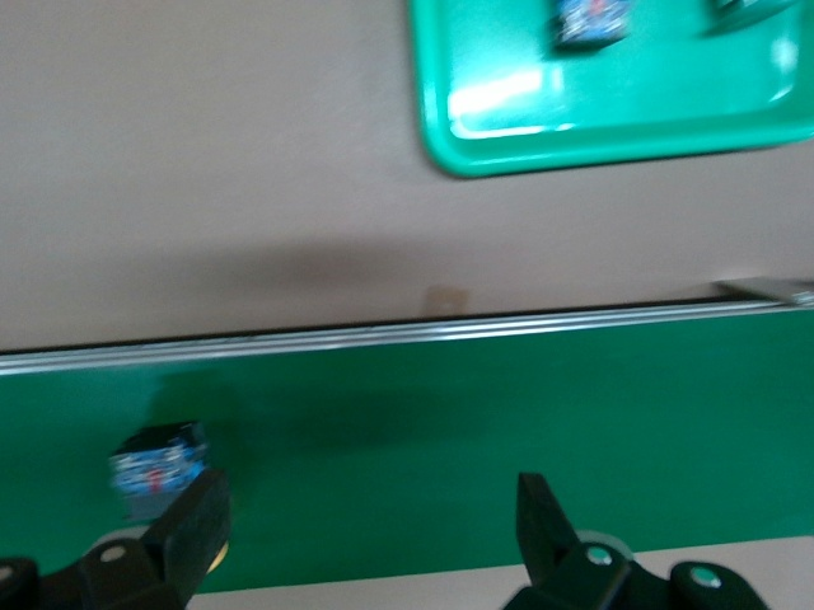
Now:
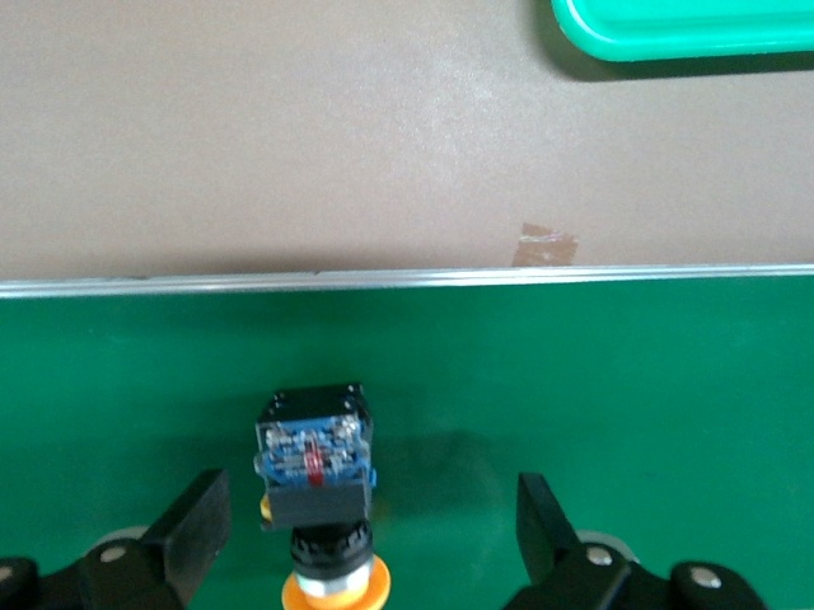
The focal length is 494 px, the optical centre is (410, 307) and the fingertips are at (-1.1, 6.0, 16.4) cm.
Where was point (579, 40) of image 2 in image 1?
[446, 162]
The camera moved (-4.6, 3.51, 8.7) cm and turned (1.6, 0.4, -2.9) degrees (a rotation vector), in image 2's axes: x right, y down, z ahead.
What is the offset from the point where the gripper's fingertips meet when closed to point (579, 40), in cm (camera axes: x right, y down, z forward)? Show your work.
Match in image 1: (446, 162)
Lens distortion: small
Corrected for the turn = (446, 162) rotated by (-1.6, -0.4, 2.9) degrees = (449, 179)
Shift in y = 179 - 40 = 139 px
Pixels from centre = 179 - 307 = -128 px
Depth = (focal length * move down - pixels from centre * move ahead) / shift = (494 * 3.51 - (-128) * 8.7) / 139 = (1733.94 - (-1113.6)) / 139 = 2847.54 / 139 = 20.5 cm
Right of the camera: about 7.1 cm
Down from the camera: about -11.3 cm
From the fingertips = (right, down, depth) - fingertips = (7.1, -11.3, 20.5) - (-1.1, 6.0, 16.4) = (8.2, -17.3, 4.1) cm
Between the fingers? no
